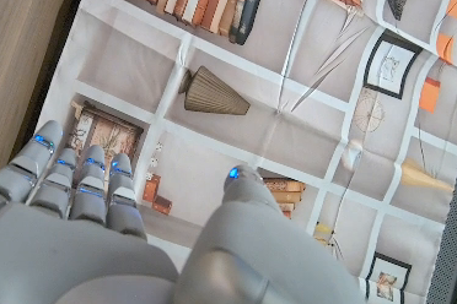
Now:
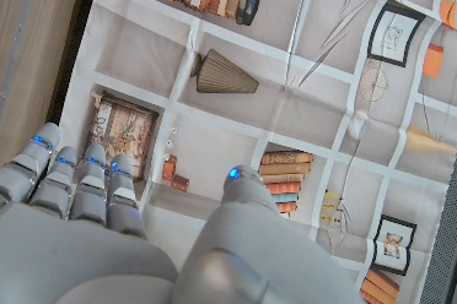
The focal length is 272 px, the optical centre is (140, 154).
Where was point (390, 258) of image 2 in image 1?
[383, 299]
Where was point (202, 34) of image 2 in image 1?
[192, 50]
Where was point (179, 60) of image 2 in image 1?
[168, 75]
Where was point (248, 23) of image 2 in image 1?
[242, 43]
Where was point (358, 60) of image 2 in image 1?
[353, 89]
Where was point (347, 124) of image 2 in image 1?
[340, 154]
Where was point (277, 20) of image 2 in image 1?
[271, 41]
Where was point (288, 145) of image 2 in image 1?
[278, 172]
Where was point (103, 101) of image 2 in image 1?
[84, 112]
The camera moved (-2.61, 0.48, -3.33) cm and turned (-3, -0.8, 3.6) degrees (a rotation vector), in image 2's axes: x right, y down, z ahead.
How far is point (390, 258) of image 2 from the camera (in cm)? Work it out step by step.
Same point in image 1: (383, 299)
Lens distortion: small, but non-square pixels can throw off triangulation
Depth by eye ≈ 59.0 cm
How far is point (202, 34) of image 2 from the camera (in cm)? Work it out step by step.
Same point in image 1: (192, 50)
Lens distortion: small, but non-square pixels can throw off triangulation
Depth by eye ≈ 50.5 cm
